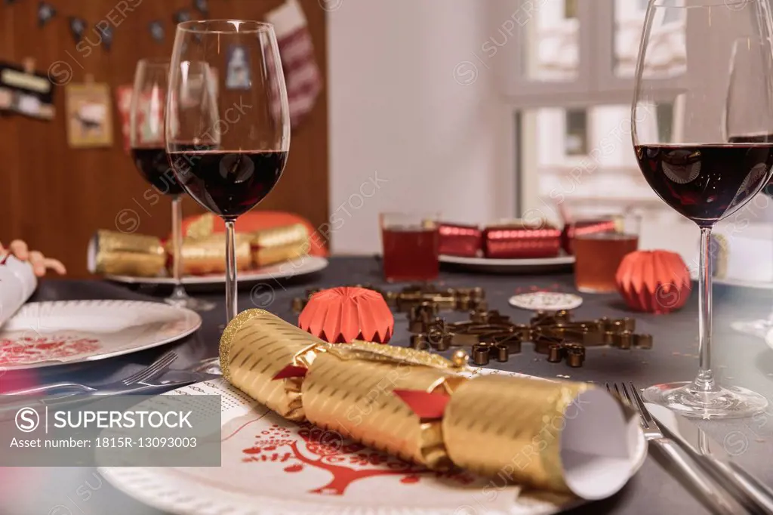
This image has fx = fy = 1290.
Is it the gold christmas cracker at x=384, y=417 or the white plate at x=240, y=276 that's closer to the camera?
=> gold christmas cracker
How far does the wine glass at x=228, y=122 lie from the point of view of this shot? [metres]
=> 1.029
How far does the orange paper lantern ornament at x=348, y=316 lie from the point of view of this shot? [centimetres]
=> 101.9
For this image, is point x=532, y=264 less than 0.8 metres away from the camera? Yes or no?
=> no
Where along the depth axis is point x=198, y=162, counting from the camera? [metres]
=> 1.027
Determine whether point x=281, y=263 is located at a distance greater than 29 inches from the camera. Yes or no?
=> yes
